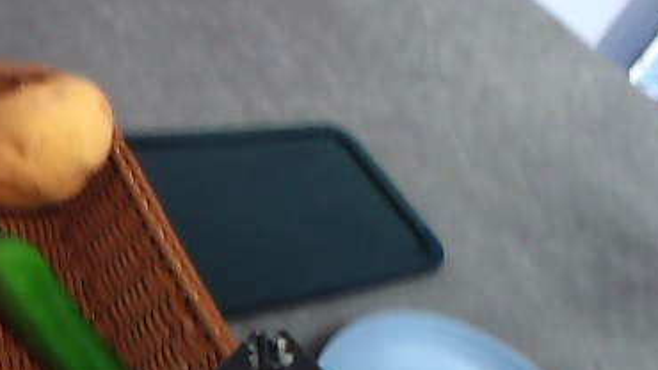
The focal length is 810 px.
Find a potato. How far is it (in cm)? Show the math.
Location: (40, 137)
Edge pixels: (21, 87), (54, 202)
Size in the image = √((54 − 21)² + (202 − 87)²) = 120 px
Actual size ≈ 6.3 cm
Depth = focal length × actual size ÷ size in the image = 810 × 6.3 ÷ 120 = 42.5 cm
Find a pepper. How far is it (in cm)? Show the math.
Location: (25, 292)
Edge pixels: (33, 352), (81, 313)
Size in the image = √((81 − 33)² + (352 − 313)²) = 62 px
Actual size ≈ 2.8 cm
Depth = focal length × actual size ÷ size in the image = 810 × 2.8 ÷ 62 = 36.6 cm
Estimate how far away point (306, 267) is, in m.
0.542
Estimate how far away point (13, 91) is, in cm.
43.5
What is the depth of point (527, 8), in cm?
111.0
